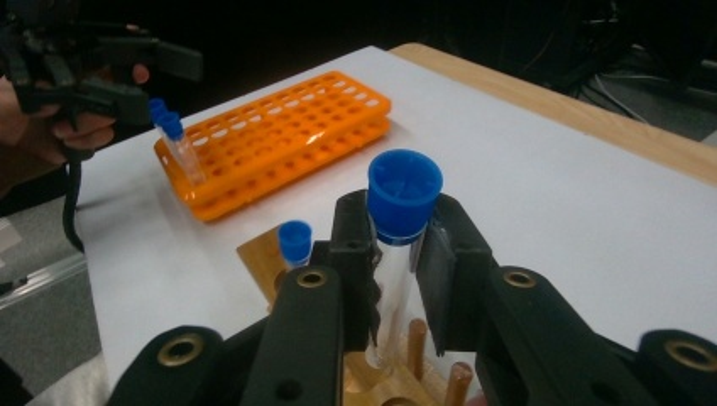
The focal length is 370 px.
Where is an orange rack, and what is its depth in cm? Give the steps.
Location: (283, 136)
Edge pixels: (173, 185), (383, 96)
Apparent size = √((383 - 173)² + (185 - 96)²) = 228 px
Real size ≈ 23.9 cm
Depth = focal length · real size / apparent size = 370 · 23.9 / 228 = 38.8 cm
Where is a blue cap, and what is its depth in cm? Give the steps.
Location: (405, 173)
Edge pixels: (367, 195), (435, 199)
Apparent size = √((435 - 367)² + (199 - 195)²) = 68 px
Real size ≈ 1.3 cm
Depth = focal length · real size / apparent size = 370 · 1.3 / 68 = 7.1 cm
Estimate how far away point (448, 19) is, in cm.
155.3
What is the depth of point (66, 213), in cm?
39.8
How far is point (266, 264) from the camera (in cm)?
21.4
